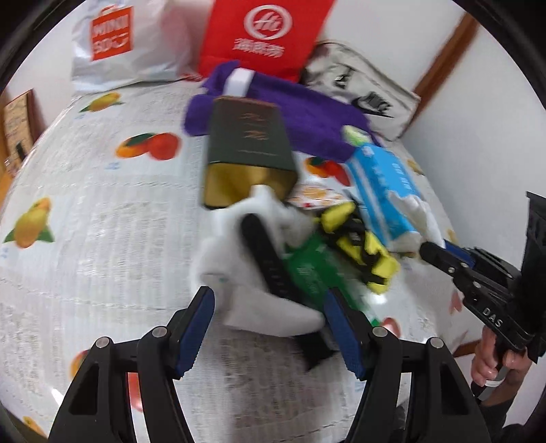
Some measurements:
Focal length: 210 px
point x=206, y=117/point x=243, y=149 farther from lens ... point x=206, y=117
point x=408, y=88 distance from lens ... 50.0 centimetres
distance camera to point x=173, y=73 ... 27.1 centimetres
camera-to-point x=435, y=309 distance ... 23.4 centimetres
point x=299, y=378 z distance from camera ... 14.2 centimetres
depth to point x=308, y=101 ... 38.4 centimetres
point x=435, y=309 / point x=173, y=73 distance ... 60.4 centimetres
